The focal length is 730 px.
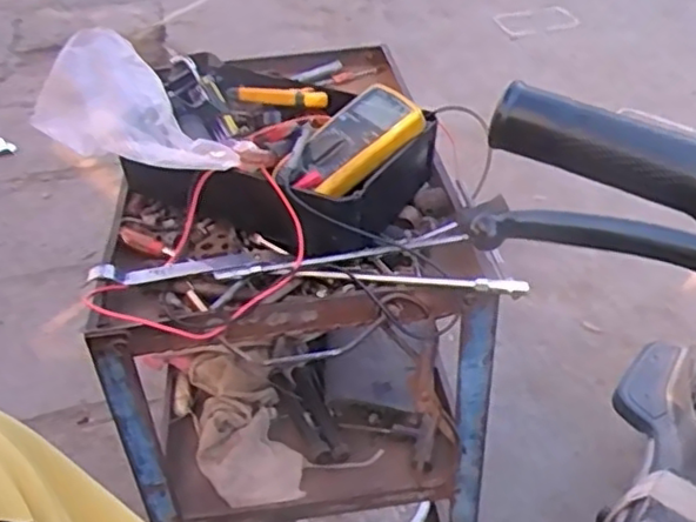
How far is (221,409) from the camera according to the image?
0.96m

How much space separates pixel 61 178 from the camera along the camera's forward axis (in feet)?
6.25

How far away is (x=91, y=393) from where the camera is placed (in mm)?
1435

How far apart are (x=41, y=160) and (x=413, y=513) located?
4.504ft

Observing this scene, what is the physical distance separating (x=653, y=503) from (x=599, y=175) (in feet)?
2.41

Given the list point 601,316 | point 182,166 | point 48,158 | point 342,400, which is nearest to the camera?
point 182,166

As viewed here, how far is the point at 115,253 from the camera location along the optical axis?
2.564 ft

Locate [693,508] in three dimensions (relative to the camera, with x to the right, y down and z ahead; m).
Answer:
(0.443, 0.317, 0.933)

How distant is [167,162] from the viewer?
0.73 meters

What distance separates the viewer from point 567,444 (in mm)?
1430

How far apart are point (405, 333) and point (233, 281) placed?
0.18 m

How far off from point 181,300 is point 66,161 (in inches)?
53.21

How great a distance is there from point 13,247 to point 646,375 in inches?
55.86

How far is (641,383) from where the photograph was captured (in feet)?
3.97

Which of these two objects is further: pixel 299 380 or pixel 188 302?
pixel 299 380

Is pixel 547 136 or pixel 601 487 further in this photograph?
pixel 601 487

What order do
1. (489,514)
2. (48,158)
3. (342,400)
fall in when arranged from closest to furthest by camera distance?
(342,400) < (489,514) < (48,158)

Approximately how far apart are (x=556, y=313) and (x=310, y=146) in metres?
1.11

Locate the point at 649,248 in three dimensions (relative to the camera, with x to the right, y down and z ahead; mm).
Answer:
(123, -5, 296)

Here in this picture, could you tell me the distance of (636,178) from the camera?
33.0 cm

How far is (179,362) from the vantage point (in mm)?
1019

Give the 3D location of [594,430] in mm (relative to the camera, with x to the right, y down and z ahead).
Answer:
(485, 335, 1433)

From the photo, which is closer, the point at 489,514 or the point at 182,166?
the point at 182,166
